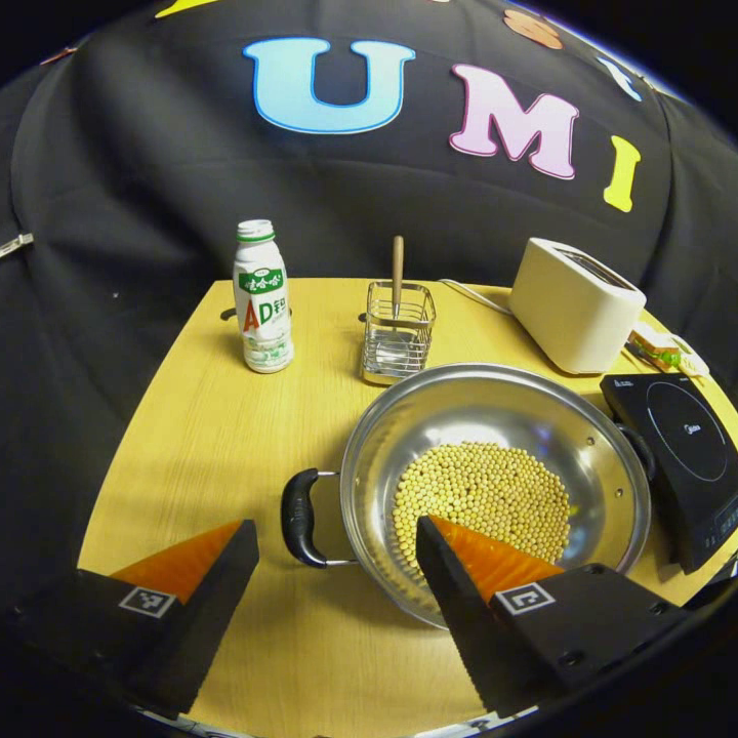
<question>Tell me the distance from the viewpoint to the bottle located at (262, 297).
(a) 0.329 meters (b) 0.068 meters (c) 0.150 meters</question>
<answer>(a) 0.329 meters</answer>
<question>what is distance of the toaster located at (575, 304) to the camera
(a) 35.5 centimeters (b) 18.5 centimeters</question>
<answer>(a) 35.5 centimeters</answer>
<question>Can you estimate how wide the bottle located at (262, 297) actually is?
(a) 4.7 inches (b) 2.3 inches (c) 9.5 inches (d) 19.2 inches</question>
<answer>(b) 2.3 inches</answer>
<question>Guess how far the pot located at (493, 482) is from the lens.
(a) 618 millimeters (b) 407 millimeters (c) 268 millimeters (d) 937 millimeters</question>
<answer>(c) 268 millimeters</answer>
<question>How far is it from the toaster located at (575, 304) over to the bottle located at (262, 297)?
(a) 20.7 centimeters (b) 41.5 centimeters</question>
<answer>(b) 41.5 centimeters</answer>
